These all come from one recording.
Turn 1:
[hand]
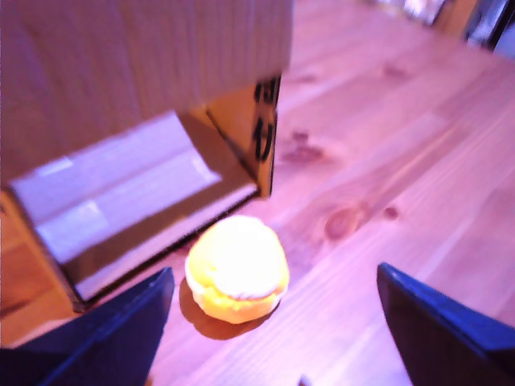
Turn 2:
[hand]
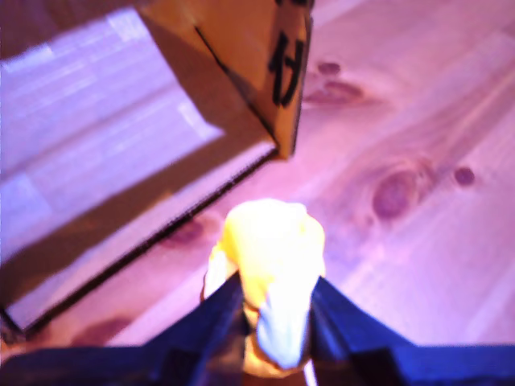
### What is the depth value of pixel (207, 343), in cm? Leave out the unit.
7.9

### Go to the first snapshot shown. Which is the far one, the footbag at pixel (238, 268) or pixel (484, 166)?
pixel (484, 166)

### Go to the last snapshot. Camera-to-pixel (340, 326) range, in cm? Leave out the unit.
8.4

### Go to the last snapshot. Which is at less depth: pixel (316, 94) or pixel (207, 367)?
pixel (207, 367)

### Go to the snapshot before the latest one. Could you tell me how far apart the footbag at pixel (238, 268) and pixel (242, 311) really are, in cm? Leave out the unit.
2.2

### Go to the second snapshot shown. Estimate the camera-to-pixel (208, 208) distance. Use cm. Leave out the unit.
17.7

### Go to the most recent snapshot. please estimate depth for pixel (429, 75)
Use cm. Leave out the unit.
24.0

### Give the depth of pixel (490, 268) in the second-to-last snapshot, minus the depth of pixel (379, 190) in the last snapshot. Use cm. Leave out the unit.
3.7

